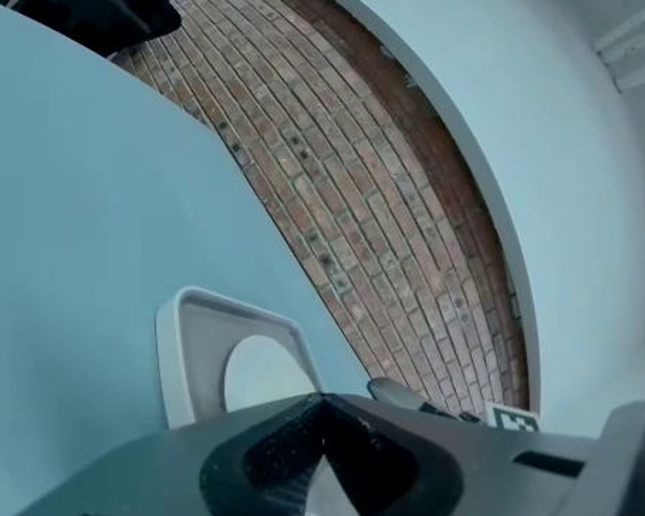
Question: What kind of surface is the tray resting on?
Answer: A smooth, pale blue-grey tabletop

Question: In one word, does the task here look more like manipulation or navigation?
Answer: Manipulation

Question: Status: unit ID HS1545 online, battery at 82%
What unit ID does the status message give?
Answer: HS1545

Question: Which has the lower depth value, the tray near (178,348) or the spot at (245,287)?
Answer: The tray near (178,348)

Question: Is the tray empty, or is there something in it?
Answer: Something is in it

